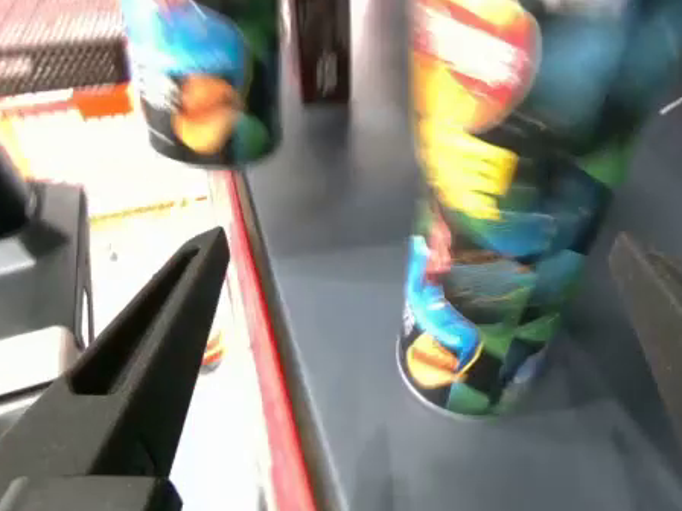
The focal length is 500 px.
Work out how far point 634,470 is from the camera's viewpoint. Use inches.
7.9 inches
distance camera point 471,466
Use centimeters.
20.8 centimeters
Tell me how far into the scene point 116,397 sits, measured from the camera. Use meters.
0.079 meters
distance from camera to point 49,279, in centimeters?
50.2 centimeters
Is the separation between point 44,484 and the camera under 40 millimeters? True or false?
False
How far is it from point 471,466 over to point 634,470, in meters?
0.071 meters
